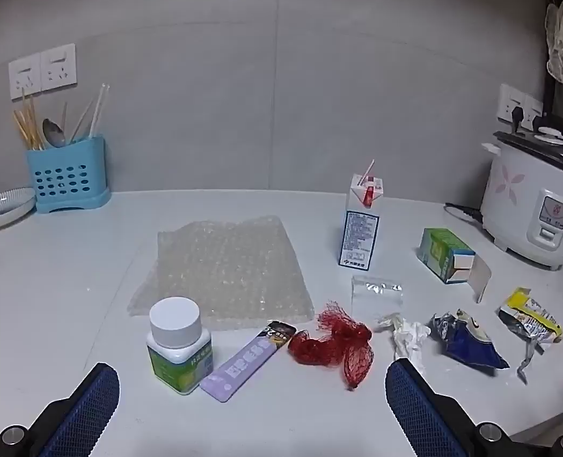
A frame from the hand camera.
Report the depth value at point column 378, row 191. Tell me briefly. It's about 0.379m away.
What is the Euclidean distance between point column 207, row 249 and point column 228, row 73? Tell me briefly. roughly 0.342m
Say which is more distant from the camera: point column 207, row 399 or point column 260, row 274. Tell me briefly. Probably point column 260, row 274.
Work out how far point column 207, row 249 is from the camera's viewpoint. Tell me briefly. Around 0.434m.
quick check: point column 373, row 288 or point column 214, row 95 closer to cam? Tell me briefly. Looks like point column 373, row 288.
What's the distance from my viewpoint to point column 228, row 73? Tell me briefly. It's roughly 0.560m from the lens.
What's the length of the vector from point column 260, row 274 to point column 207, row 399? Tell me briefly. Close to 0.185m.
